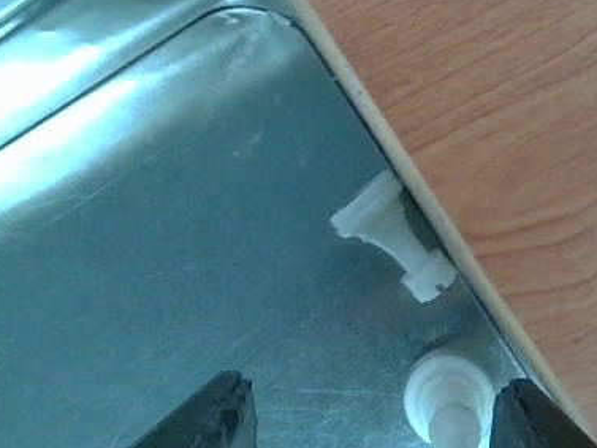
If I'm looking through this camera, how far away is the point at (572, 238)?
~14.1 centimeters.

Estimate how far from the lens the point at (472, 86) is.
~14.6 centimeters.

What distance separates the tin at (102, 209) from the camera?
~15.7 centimeters.

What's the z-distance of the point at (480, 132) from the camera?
~14.5 centimeters.

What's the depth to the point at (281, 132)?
~15.0 centimeters.

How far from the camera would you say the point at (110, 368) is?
~15.6 centimeters.

